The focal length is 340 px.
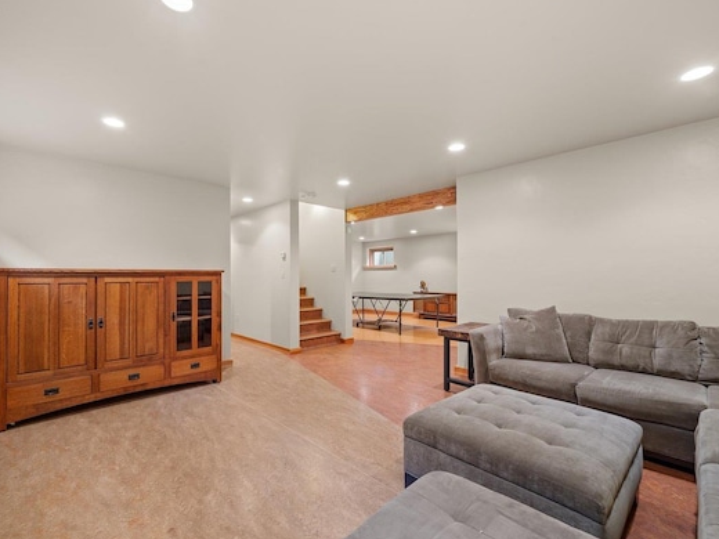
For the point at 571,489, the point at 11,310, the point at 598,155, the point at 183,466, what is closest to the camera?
the point at 571,489

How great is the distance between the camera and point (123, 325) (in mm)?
3090

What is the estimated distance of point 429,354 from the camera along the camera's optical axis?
17.2 ft

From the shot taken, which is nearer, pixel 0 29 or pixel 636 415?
pixel 0 29

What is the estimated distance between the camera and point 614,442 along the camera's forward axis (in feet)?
5.21

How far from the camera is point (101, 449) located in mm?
2231

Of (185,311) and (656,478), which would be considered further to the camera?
(185,311)

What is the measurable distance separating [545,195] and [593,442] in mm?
2701

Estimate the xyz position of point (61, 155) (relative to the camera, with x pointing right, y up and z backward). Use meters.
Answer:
(-2.98, 1.13, -3.21)

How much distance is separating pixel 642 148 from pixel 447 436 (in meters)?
3.09

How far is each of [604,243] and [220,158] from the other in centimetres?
382

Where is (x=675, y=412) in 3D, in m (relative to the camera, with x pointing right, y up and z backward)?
(1.91, -0.87, -2.13)

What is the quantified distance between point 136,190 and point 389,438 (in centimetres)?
371

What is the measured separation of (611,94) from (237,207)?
5088 mm

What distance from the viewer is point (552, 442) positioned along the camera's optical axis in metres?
1.56

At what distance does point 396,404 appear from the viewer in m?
3.15

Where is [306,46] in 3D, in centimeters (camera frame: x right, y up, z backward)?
(-29, 119, -181)

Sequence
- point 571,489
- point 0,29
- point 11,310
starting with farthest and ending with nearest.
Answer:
point 11,310, point 0,29, point 571,489

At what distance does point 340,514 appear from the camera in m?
1.67

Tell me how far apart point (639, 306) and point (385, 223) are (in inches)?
212

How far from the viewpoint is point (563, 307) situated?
3477 mm

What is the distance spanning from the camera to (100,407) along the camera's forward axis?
2.98 metres

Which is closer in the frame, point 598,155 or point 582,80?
point 582,80
